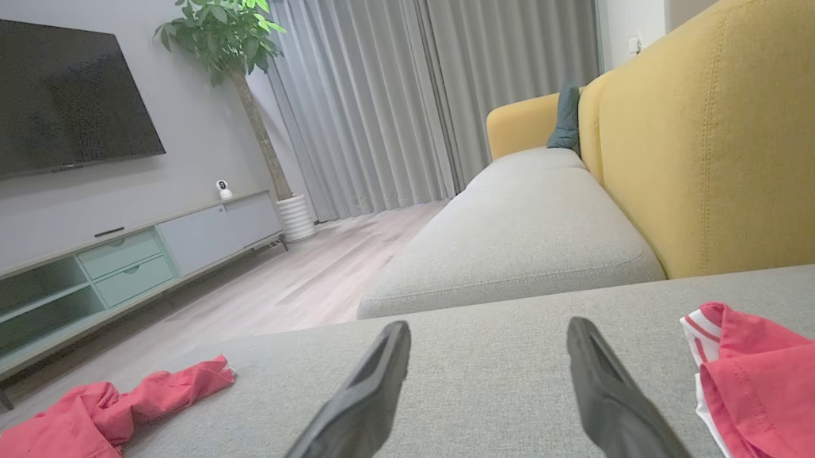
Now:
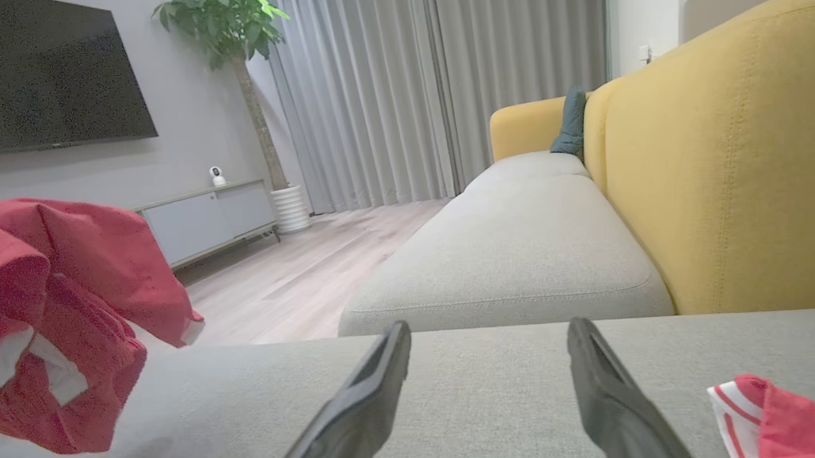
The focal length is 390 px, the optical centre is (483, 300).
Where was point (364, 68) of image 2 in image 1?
[361, 76]
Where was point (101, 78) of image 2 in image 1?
[109, 99]
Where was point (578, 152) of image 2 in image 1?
[574, 146]
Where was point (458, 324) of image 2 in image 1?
[467, 305]
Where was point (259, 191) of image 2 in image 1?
[265, 201]
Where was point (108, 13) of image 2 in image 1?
[111, 36]
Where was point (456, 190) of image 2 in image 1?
[457, 190]
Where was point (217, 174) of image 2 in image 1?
[223, 187]
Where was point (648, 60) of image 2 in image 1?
[637, 52]
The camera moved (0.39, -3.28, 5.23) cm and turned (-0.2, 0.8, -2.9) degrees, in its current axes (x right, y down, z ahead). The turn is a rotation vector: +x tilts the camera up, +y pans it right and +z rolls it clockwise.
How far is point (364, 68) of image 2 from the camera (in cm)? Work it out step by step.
In image 1: (361, 76)
Lens distortion: small
With the camera's turn undone = (361, 76) rotated by (0.2, -0.8, 2.9) degrees = (366, 67)
Shift in x = 366 - 364 = 2 px, too small to triangulate
Depth by eye ≈ 354.2 cm
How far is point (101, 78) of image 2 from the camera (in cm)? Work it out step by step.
In image 1: (109, 99)
Lens distortion: too large to triangulate
Depth by eye ≈ 209.6 cm
